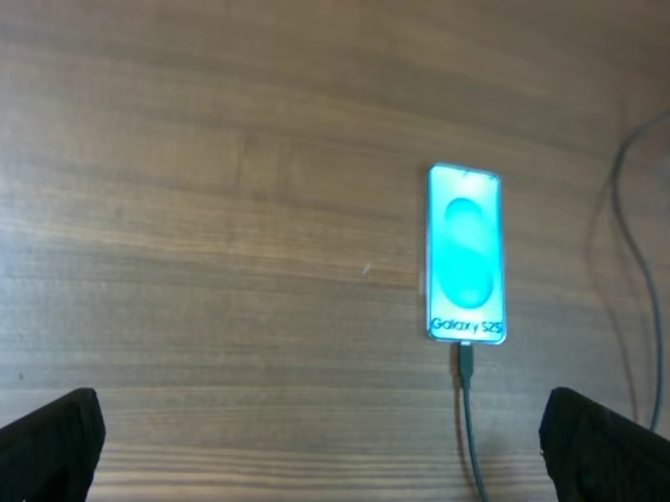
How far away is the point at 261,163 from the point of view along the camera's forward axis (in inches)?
13.50

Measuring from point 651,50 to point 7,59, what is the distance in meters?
0.644

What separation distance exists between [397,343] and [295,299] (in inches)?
3.42

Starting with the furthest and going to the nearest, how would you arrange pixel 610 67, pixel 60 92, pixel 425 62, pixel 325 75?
1. pixel 610 67
2. pixel 425 62
3. pixel 325 75
4. pixel 60 92

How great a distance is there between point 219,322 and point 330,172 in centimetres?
14.4

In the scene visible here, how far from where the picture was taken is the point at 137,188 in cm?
30.9

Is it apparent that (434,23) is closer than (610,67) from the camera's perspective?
Yes

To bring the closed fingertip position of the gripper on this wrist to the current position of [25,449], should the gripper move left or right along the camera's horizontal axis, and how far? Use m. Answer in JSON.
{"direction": "left", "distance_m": 0.046}

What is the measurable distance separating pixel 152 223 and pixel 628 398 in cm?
43.4

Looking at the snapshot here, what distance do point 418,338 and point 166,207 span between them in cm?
21.1

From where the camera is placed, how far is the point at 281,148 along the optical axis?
351 millimetres

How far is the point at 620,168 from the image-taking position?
47.2 cm

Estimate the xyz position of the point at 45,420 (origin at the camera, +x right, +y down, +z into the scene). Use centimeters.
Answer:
(-4.9, 2.9, 7.5)

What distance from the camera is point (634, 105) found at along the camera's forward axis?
1.645ft

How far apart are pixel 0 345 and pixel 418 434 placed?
0.934ft

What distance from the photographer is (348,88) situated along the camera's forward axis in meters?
0.382

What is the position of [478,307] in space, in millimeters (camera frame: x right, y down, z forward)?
(116, 46, 369)

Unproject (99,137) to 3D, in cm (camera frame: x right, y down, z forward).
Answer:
(-16.3, -7.9, 30.8)

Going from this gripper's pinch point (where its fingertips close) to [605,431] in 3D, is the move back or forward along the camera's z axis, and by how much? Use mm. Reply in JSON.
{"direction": "back", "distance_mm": 18}

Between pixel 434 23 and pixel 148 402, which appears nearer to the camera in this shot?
pixel 148 402

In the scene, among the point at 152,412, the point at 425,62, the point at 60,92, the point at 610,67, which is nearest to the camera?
the point at 152,412

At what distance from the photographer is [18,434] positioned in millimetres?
69

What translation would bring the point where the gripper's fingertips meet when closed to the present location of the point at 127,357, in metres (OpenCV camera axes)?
(-0.130, 0.034, 0.190)

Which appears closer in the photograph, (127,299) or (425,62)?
(127,299)

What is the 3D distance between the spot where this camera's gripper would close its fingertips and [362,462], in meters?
0.255

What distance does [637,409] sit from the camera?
16.27 inches

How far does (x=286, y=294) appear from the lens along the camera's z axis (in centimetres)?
32.8
